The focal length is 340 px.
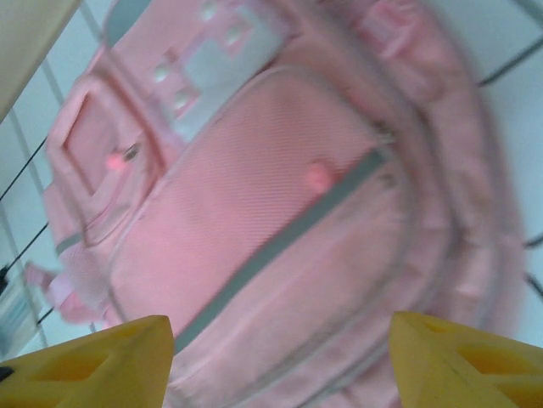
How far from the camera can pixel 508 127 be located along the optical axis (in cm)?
21.4

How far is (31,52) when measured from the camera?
47.1 cm

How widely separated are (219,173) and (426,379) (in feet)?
0.605

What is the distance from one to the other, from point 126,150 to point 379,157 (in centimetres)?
22.5

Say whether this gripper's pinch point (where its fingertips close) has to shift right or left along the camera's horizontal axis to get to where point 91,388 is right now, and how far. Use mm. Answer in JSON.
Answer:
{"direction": "left", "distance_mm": 33}

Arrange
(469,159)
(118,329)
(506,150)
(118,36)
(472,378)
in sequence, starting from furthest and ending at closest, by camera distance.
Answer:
(118,36) → (506,150) → (469,159) → (118,329) → (472,378)

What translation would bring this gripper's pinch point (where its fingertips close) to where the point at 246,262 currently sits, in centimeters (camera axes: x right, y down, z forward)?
(-1.8, 0.0, 11.8)

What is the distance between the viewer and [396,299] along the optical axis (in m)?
0.192

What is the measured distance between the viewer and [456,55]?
7.53 inches

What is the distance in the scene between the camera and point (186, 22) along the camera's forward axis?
274 mm

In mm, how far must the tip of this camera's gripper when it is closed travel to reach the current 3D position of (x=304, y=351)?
126

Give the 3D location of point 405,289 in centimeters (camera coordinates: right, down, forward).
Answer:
(7.6, 4.6, 19.0)

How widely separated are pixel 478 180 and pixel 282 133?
0.369 feet

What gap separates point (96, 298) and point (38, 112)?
11.92 inches

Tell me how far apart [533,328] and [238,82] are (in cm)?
25.2

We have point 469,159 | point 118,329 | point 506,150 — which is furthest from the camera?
point 506,150

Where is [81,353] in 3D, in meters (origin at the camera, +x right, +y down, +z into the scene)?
(-0.041, 0.031, 0.072)

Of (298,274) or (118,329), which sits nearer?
(118,329)

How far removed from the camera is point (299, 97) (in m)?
0.210

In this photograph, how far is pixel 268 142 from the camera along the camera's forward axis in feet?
0.707

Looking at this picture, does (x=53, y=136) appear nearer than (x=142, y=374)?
No

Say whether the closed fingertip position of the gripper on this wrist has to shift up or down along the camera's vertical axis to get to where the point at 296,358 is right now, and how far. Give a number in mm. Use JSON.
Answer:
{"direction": "down", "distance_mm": 59}

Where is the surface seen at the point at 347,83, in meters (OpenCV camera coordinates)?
(0.048, -0.077, 0.209)

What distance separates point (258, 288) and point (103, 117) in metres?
0.238

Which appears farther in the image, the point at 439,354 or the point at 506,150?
the point at 506,150

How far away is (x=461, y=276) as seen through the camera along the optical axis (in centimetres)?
17.9

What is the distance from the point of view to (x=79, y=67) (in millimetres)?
423
